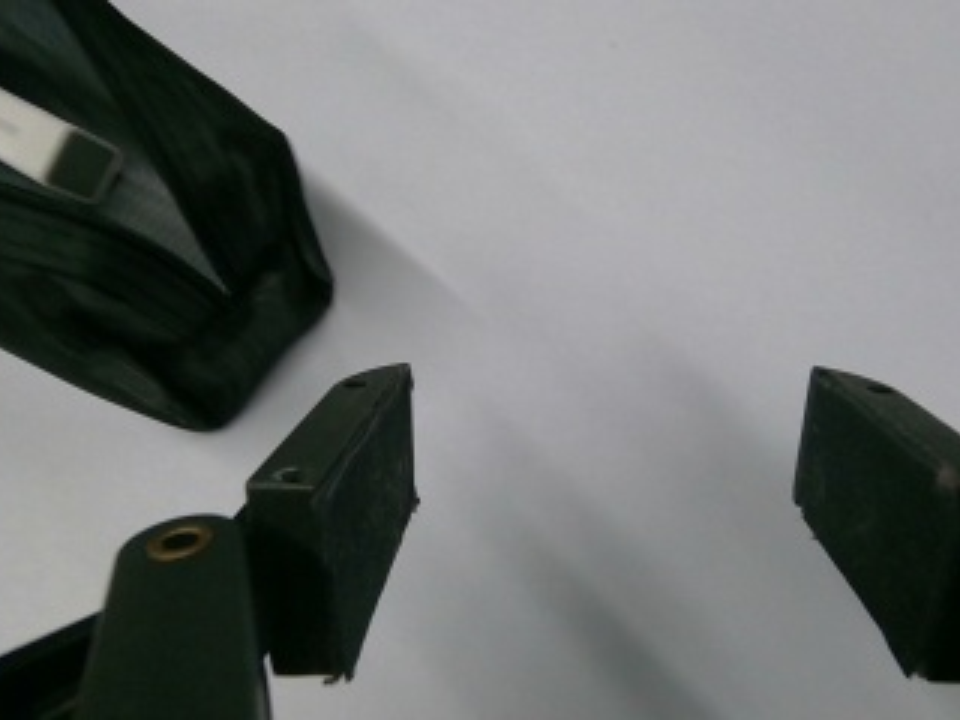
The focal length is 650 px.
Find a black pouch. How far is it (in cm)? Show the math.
Pixel: (151, 292)
Opposite edges: (13, 352), (170, 52)
Size in the image = √((170 − 13)² + (352 − 52)²) = 339 px
Real size ≈ 7.0 cm
Depth = focal length × real size ÷ size in the image = 650 × 7.0 ÷ 339 = 13.4 cm
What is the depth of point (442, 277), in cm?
19.4
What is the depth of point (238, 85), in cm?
23.1
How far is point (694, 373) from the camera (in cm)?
17.8
